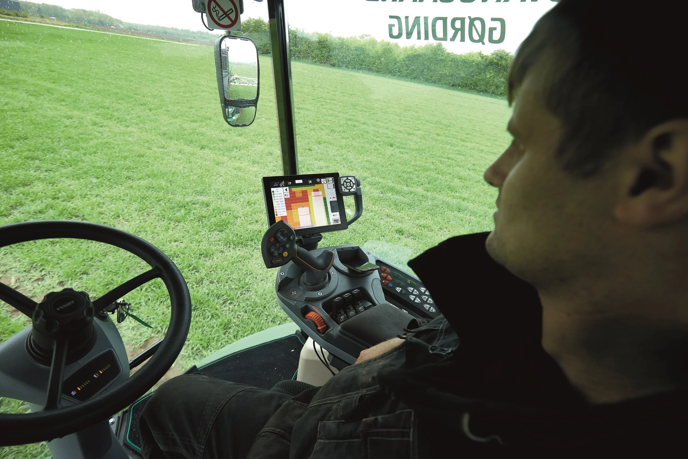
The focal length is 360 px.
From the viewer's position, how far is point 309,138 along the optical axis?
177 inches

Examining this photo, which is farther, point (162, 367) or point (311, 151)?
point (311, 151)

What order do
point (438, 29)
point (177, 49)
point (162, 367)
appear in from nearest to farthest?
1. point (162, 367)
2. point (438, 29)
3. point (177, 49)

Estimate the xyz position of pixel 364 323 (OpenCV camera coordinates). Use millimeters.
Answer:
(71, 329, 1268)

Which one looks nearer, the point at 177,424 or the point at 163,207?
the point at 177,424

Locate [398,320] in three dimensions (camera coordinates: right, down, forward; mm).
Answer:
(195, 322, 1283)

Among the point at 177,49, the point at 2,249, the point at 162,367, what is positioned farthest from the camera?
the point at 177,49

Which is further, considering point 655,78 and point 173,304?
point 173,304

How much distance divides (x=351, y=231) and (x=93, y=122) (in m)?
3.65

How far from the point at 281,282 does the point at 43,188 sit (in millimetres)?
2977

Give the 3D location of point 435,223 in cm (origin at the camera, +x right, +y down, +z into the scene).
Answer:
(82, -6, 323)

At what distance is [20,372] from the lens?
87cm

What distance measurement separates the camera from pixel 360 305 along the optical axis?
1.49m

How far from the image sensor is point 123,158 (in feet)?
13.2

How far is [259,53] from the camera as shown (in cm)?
182

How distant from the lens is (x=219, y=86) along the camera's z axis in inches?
65.9

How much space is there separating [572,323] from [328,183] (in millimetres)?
1259

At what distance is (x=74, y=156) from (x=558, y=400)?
457 centimetres

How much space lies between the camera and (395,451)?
62cm

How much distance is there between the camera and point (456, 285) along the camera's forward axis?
796mm

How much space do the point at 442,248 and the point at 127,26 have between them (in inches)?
125

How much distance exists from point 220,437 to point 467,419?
0.76 metres

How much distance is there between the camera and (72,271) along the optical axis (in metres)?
2.40
